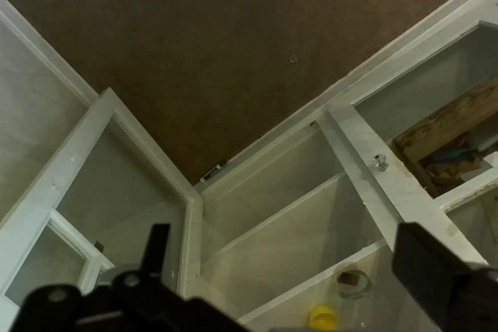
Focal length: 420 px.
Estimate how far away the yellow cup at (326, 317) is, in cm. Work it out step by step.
Actual span ≈ 5.8 cm
Edge pixels: (308, 316), (337, 318)
Span in the image = √((337 - 308)² + (318 - 316)²) = 29 px
Depth = focal length · actual span / span in the image = 420 · 5.8 / 29 = 84.0 cm
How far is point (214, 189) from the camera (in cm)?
145.2
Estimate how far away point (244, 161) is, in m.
1.413
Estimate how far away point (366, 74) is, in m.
1.260
